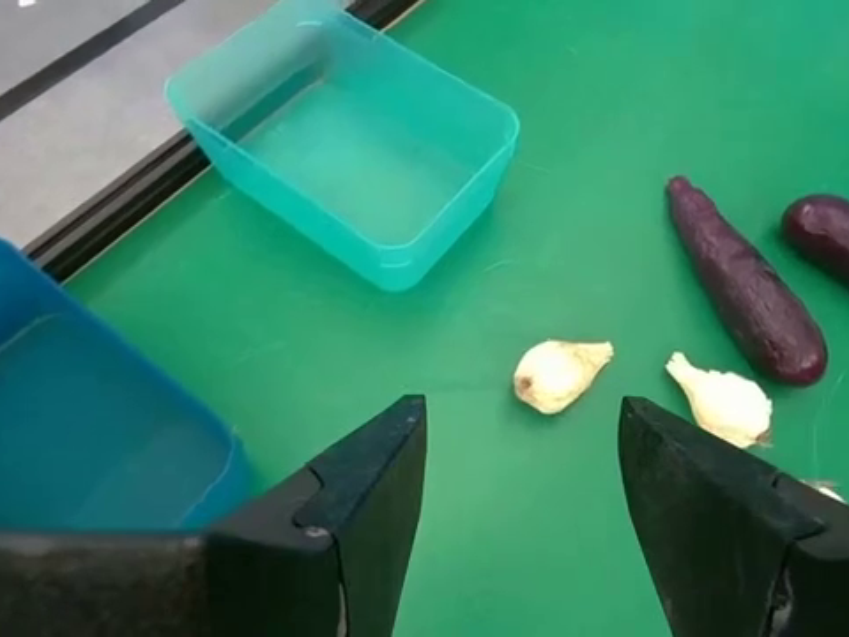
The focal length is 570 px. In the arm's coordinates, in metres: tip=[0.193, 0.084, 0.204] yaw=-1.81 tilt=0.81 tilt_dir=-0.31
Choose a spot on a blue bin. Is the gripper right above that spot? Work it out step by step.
Blue bin: pixel (59, 441)
Going straight down, the gripper lands at: (462, 540)
Offset right in the picture ≈ -0.213 m
Offset up in the picture ≈ 0.046 m
Picture right, in the arm's axes = (cos(yaw), sin(yaw)) = (cos(-1.81), sin(-1.81)) = (-0.237, -0.972)
Picture up, in the arm's axes = (-sin(yaw), cos(yaw)) = (0.972, -0.237)
Move = offset right · picture right + offset up · picture up = -0.213 · (-0.237, -0.972) + 0.046 · (0.972, -0.237) = (0.095, 0.196) m
New position = tip + move = (0.193, 0.084) + (0.095, 0.196) = (0.288, 0.280) m
Distance to move = √(0.095² + 0.196²) = 0.218 m
Lined up (within 0.02 m)? 0.218 ≥ 0.02, so no
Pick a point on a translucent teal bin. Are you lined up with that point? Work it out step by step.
Translucent teal bin: pixel (336, 126)
Going straight down, the gripper lands at: (462, 540)
Offset right in the picture ≈ -0.090 m
Offset up in the picture ≈ 0.273 m
Picture right, in the arm's axes = (cos(yaw), sin(yaw)) = (cos(-1.81), sin(-1.81)) = (-0.237, -0.972)
Picture up, in the arm's axes = (-sin(yaw), cos(yaw)) = (0.972, -0.237)
Move = offset right · picture right + offset up · picture up = -0.090 · (-0.237, -0.972) + 0.273 · (0.972, -0.237) = (0.287, 0.023) m
New position = tip + move = (0.193, 0.084) + (0.287, 0.023) = (0.480, 0.107) m
Distance to move = √(0.287² + 0.023²) = 0.288 m
Lined up (within 0.02 m)? 0.288 ≥ 0.02, so no
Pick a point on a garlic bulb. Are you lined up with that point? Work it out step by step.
Garlic bulb: pixel (558, 370)
Going straight down, the gripper lands at: (462, 540)
Offset right in the picture ≈ 0.050 m
Offset up in the picture ≈ 0.083 m
Picture right, in the arm's axes = (cos(yaw), sin(yaw)) = (cos(-1.81), sin(-1.81)) = (-0.237, -0.972)
Picture up, in the arm's axes = (-sin(yaw), cos(yaw)) = (0.972, -0.237)
Move = offset right · picture right + offset up · picture up = 0.050 · (-0.237, -0.972) + 0.083 · (0.972, -0.237) = (0.069, -0.068) m
New position = tip + move = (0.193, 0.084) + (0.069, -0.068) = (0.262, 0.016) m
Distance to move = √(0.069² + (-0.068)²) = 0.097 m
Lined up (within 0.02 m)? 0.097 ≥ 0.02, so no
